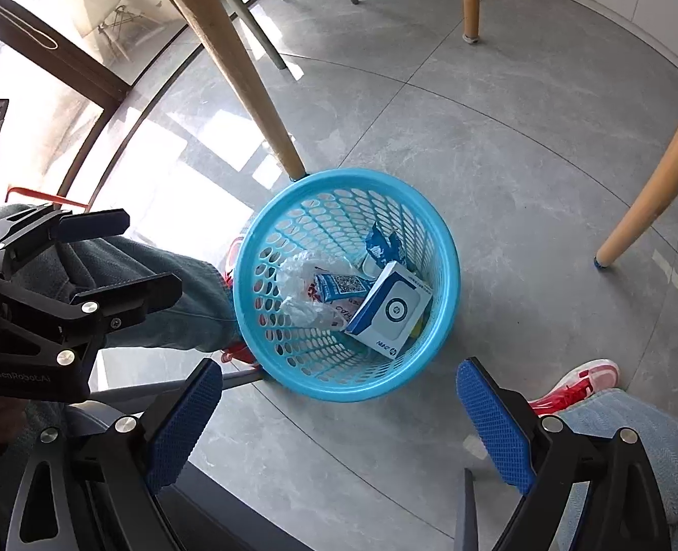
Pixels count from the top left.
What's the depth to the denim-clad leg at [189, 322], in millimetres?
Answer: 392
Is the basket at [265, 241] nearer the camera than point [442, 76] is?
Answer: Yep
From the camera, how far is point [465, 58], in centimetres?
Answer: 62.9
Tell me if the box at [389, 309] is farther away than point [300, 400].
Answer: Nope
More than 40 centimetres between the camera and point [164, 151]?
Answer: Yep
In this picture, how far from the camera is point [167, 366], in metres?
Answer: 0.712
